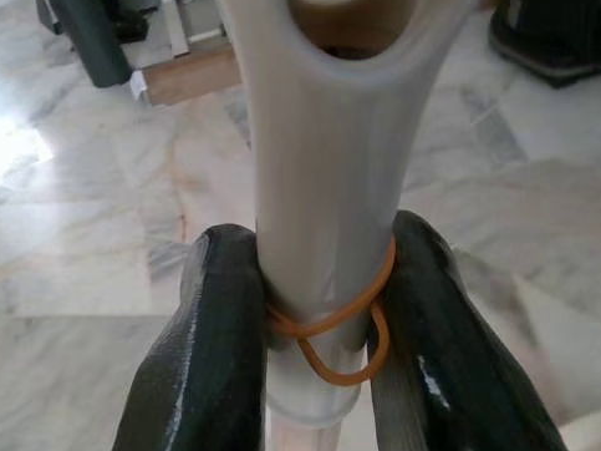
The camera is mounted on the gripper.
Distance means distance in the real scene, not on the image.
What's the length of the vector from the point at (74, 257) to the point at (132, 222)? Round it. Reply in plain English. Answer: I get 14 cm.
how far the point at (137, 92) from the point at (126, 185)
Round it. Reply in plain English. Answer: Straight line: 28 cm.
For the point at (74, 257) and the point at (137, 92), whose distance to the camera is larger? Reply in plain English. Answer: Looks like the point at (137, 92).
